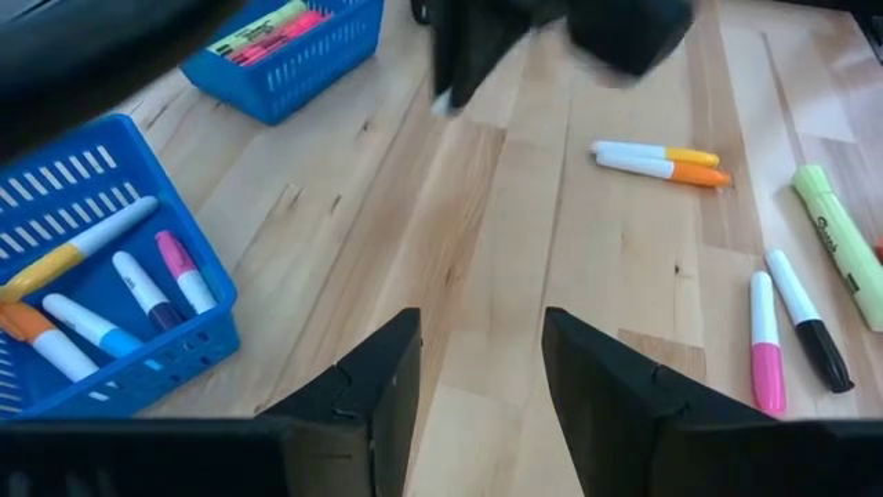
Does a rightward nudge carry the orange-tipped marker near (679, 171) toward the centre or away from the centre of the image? away from the centre
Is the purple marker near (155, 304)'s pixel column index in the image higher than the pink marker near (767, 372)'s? no
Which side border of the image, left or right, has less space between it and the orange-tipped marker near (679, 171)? right
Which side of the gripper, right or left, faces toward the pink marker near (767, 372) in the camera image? right
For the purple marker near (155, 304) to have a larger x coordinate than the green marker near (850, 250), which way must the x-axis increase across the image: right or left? left
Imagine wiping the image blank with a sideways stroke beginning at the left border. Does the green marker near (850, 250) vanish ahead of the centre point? no
